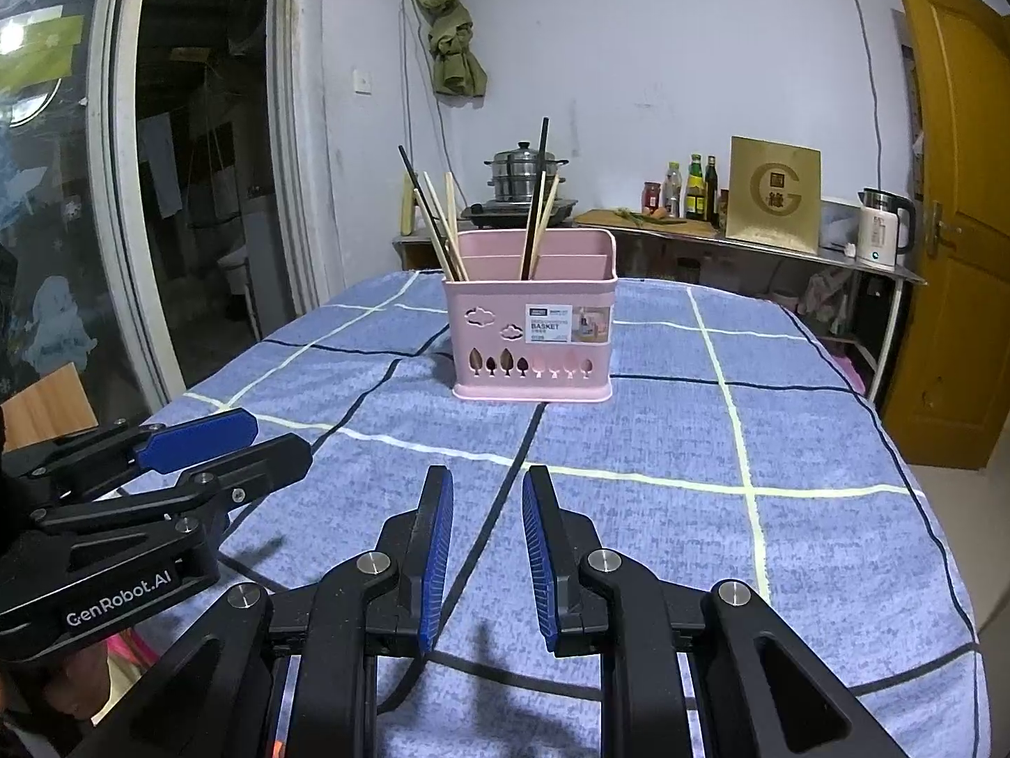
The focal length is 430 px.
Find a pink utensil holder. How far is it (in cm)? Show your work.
Location: (535, 340)
Endpoints: (449, 315), (611, 315)
Size in the image = 611 - 449 = 162 px
Physical size: about 13.6 cm
Distance from the camera = focal length * physical size / size in the image = 430 * 13.6 / 162 = 36.1 cm
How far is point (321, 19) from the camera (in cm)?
93.3
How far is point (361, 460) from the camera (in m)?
0.32
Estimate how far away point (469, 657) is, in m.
0.17
